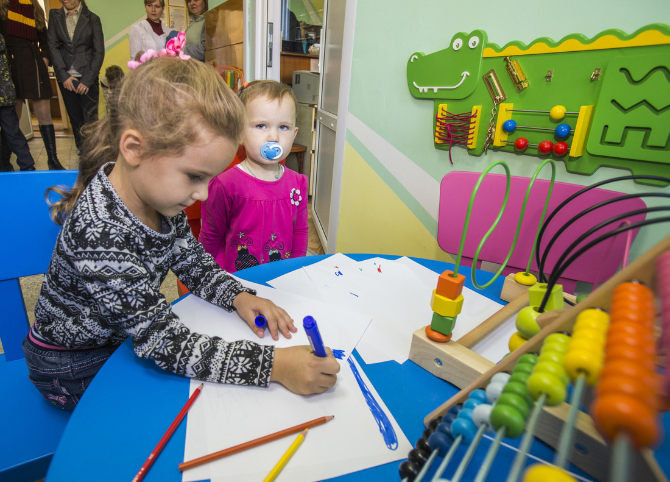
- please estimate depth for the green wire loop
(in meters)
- 0.466m.
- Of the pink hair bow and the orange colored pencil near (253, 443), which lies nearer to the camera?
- The orange colored pencil.
